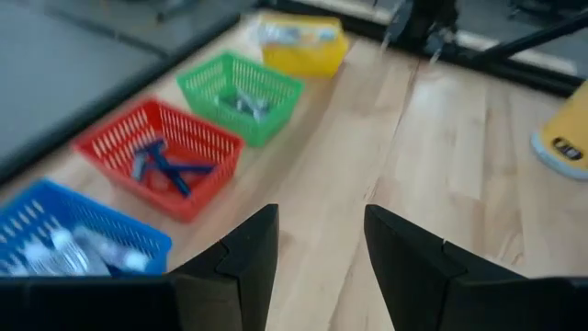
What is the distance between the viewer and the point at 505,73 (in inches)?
23.42

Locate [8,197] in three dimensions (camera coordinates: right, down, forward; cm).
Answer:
(-32.1, 3.2, 32.9)

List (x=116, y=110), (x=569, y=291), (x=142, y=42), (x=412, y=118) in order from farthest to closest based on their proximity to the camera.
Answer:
1. (x=142, y=42)
2. (x=412, y=118)
3. (x=116, y=110)
4. (x=569, y=291)

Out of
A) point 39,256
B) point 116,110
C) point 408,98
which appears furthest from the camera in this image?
point 408,98

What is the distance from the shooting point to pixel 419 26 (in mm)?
606

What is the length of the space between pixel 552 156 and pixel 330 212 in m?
0.355

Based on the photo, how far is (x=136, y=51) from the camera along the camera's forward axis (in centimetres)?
209.5

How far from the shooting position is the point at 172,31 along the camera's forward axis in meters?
2.334

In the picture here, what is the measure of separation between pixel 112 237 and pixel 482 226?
0.422m

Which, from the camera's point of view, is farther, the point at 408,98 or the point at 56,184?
the point at 408,98

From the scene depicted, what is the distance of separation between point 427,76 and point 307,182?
1.222 feet

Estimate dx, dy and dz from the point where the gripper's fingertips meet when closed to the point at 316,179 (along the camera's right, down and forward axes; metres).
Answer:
(0.016, -0.004, 0.280)

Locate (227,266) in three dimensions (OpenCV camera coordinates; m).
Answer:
(-0.015, 0.021, 0.064)

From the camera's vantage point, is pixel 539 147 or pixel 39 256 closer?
pixel 39 256

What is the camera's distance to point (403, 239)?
75mm

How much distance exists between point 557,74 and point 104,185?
0.833 m

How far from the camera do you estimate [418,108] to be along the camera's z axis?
0.512 metres

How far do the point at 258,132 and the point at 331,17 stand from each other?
46.8 cm

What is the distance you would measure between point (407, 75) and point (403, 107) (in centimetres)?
10.6

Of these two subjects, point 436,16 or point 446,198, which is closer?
point 446,198

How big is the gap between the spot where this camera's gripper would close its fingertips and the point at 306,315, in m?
0.210

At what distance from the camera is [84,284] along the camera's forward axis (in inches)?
1.39

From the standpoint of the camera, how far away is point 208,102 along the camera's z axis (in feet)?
1.298

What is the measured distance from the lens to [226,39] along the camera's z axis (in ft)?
1.976

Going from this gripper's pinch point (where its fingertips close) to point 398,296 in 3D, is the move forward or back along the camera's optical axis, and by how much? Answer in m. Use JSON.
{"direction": "back", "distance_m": 0.030}

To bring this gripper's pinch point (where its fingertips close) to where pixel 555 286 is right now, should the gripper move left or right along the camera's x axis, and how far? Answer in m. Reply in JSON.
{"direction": "right", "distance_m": 0.021}

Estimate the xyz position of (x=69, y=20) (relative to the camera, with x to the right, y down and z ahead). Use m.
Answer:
(-1.763, -1.144, 2.285)
